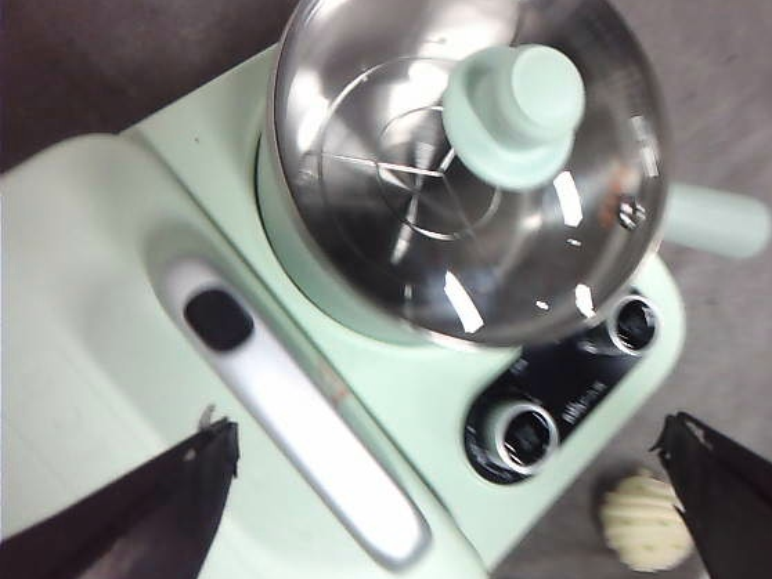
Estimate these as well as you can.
Next target the knob near (520, 437): what gripper-frame move gets the fingertips there, in millimetres?
Right 31 mm, down 100 mm, forward 147 mm.
I need the distance between the fingertips and the pot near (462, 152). (in millimetres)
111 mm.
